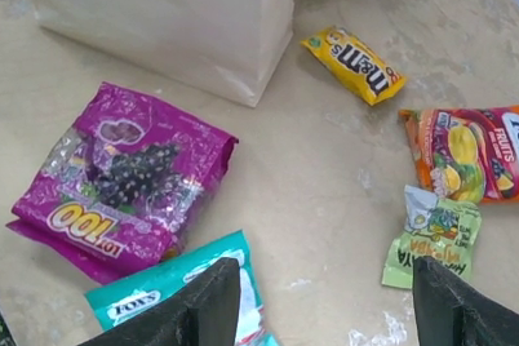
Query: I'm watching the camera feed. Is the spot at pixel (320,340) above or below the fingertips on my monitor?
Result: Below.
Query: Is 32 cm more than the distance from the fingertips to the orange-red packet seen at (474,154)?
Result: No.
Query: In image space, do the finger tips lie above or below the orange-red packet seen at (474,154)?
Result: Below.
